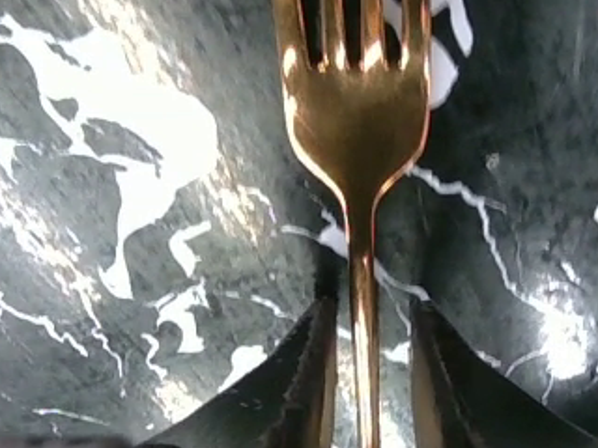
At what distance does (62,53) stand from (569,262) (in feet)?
0.322

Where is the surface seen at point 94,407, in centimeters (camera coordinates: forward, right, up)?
(17.6, -4.7, -4.3)

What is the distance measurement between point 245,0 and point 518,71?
1.75 inches

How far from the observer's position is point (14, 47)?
0.395ft

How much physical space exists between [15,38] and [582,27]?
89mm

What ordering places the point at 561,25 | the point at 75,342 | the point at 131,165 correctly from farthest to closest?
1. the point at 75,342
2. the point at 131,165
3. the point at 561,25

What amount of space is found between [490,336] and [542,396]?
0.024 metres

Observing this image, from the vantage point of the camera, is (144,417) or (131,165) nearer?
(131,165)

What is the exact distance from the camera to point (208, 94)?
12.2 cm

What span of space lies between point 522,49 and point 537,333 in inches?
2.58

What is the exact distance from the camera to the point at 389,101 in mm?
116

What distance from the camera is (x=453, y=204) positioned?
132mm

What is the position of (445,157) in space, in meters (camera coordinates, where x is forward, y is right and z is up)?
(0.126, 0.026, 0.012)

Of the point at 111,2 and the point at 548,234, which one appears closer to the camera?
the point at 111,2

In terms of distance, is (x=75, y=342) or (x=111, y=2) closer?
(x=111, y=2)

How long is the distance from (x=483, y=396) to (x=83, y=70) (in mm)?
81

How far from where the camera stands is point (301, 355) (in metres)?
0.109

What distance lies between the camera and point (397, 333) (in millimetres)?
154

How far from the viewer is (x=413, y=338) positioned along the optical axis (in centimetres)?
13.8

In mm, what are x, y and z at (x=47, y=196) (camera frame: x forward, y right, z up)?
(138, -45, 5)

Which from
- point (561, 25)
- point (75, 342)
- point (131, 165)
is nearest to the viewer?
point (561, 25)

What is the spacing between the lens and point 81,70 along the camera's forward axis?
0.122 meters

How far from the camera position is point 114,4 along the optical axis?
0.114m
